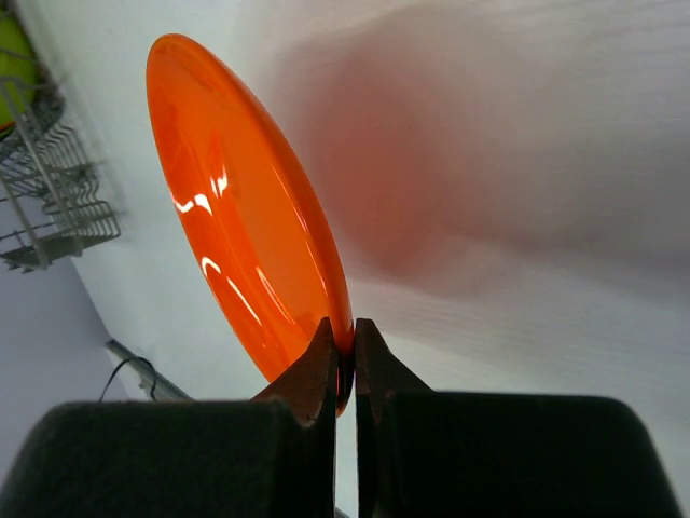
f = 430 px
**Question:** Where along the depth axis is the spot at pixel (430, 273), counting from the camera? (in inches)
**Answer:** 8 in, roughly.

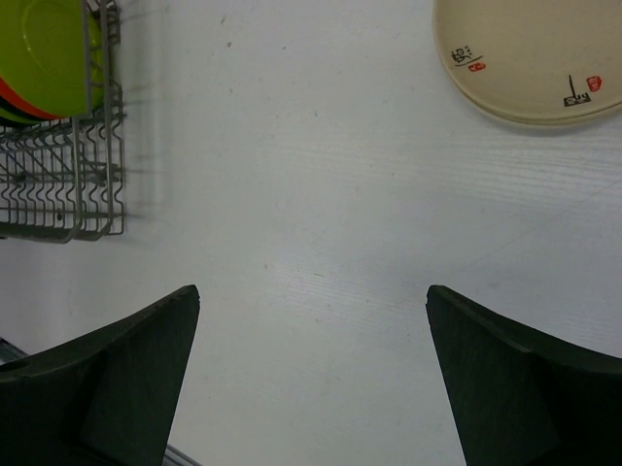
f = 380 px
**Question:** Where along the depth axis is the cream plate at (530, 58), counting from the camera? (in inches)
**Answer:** 10 in, roughly.

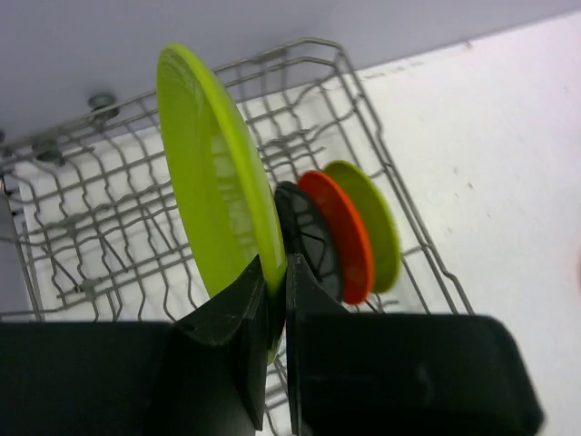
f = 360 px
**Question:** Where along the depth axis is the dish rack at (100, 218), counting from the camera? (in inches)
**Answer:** 17 in, roughly.

